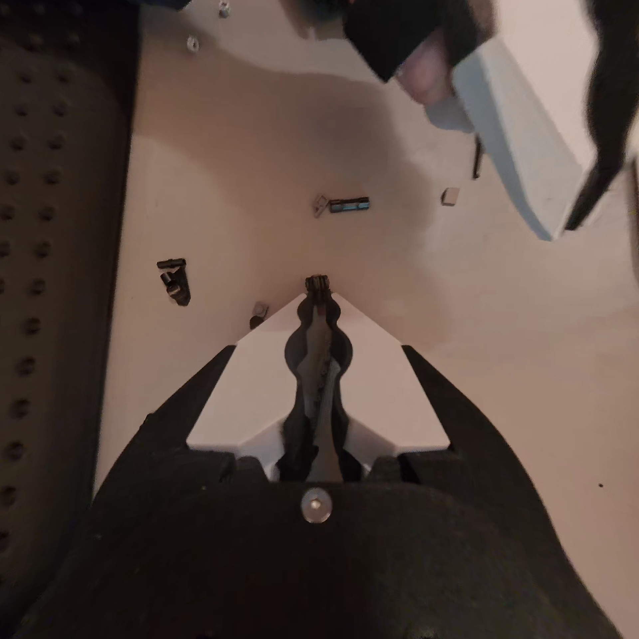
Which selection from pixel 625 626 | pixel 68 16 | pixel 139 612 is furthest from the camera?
pixel 68 16

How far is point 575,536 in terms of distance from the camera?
14.7 cm

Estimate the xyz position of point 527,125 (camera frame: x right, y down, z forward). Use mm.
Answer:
(55, -51, 71)

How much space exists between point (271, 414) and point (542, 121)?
0.339ft

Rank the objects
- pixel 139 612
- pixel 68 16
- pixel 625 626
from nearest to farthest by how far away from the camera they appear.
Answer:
pixel 139 612 → pixel 625 626 → pixel 68 16

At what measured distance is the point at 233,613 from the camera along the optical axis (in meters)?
0.038

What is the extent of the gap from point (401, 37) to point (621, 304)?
19.1cm

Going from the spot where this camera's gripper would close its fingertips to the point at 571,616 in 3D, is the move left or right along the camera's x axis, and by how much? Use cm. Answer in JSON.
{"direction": "right", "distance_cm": 3.7}

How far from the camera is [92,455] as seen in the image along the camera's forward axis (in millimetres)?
156

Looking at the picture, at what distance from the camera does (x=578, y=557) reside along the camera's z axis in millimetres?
146

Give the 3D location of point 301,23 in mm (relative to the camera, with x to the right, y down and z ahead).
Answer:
(-13, -206, 187)

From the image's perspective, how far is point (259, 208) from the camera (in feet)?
0.570

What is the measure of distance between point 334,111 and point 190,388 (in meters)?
0.195

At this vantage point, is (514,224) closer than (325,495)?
No

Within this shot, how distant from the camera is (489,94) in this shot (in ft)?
0.227

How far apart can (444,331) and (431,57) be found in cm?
12.6

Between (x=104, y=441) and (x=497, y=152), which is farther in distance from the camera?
(x=104, y=441)

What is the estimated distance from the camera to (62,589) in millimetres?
42

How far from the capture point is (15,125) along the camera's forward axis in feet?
0.525

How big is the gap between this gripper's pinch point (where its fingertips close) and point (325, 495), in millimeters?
112

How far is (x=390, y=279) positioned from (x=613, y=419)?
15.0 cm

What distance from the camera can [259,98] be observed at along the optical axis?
18.2 cm

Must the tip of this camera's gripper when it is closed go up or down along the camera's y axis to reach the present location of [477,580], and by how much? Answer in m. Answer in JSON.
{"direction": "down", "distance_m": 0.055}

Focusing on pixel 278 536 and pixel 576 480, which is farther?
pixel 576 480

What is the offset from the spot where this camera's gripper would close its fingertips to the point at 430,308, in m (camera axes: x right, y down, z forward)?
(0.067, 0.008, 0.011)

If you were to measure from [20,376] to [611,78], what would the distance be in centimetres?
26.7

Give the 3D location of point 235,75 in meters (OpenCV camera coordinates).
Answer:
(-0.058, -0.167, 0.184)
